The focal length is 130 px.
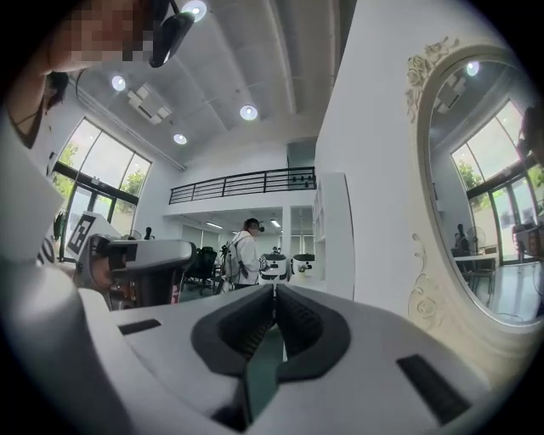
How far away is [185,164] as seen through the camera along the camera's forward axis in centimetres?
474.2

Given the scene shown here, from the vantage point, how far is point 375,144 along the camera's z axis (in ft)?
1.83

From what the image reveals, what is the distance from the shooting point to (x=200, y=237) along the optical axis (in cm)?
594.2

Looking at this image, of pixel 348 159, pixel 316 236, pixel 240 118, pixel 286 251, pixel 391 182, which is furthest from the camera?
pixel 240 118

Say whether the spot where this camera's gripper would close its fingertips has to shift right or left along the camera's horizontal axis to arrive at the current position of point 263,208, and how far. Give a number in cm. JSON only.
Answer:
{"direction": "left", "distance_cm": 32.0}

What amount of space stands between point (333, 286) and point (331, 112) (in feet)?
6.46

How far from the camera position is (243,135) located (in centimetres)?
420.7

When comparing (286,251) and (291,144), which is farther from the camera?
(291,144)

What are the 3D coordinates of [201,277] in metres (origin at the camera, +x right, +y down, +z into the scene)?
(-2.017, 1.600, 3.043)

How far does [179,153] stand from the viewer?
4.59 m

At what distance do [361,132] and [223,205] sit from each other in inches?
153.96

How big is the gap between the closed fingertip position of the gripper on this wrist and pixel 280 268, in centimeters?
250.8

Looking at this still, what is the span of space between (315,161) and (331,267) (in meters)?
2.95

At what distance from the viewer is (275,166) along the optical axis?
12.944ft

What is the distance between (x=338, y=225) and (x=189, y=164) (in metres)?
6.15

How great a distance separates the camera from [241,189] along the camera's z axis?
12.877ft

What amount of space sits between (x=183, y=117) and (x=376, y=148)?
5.92 meters

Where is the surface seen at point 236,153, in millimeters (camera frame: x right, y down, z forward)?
(-1449, -2476, 4367)

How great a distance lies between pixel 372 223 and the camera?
679mm

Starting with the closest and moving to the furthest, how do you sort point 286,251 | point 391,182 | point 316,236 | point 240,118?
point 391,182, point 316,236, point 286,251, point 240,118

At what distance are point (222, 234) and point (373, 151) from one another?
263.65 inches

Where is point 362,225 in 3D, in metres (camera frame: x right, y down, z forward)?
(0.635, 0.046, 0.825)

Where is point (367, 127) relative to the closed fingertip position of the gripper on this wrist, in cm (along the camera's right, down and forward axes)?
(58.7, -62.9, 48.8)

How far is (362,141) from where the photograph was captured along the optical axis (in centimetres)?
69.9

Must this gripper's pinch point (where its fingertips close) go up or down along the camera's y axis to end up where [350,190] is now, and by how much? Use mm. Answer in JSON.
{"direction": "up", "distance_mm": 308}

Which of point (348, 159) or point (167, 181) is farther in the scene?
point (167, 181)

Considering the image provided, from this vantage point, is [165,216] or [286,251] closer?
[286,251]
